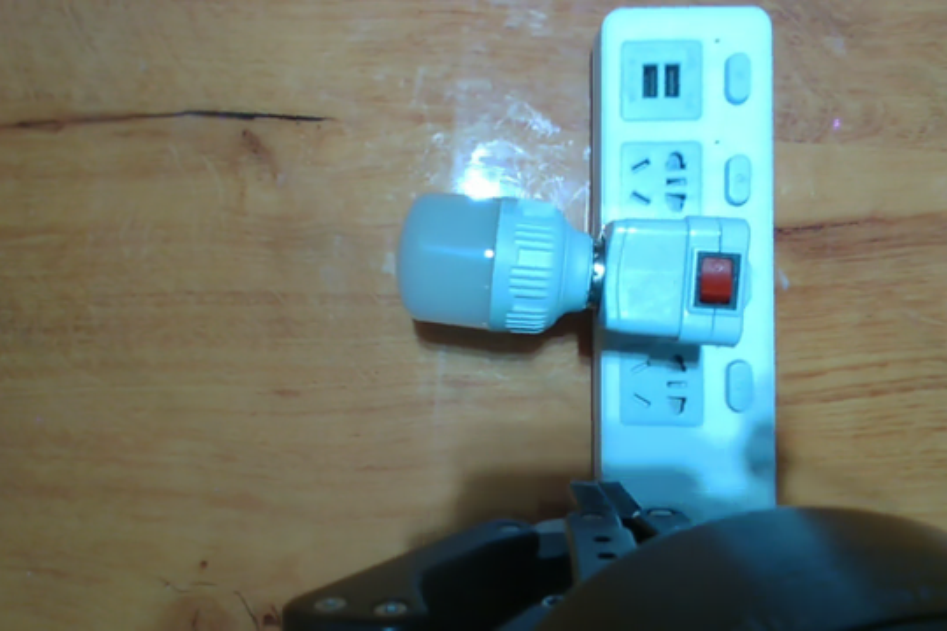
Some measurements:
Operator: In a photo editor, should I drag the red switch right or left to bring it horizontally closer to the bulb?
Robot: left
Operator: In a horizontally flipped copy of this photo, which side would the socket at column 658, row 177 be on compared with the bulb, left or right?
Robot: left
Operator: To slide the red switch to the nearest side edge of the photo, which way should it move, left or right?
Robot: right
Operator: If the socket had to be moved to sit on the centre marker, should it go left or right?
Robot: left
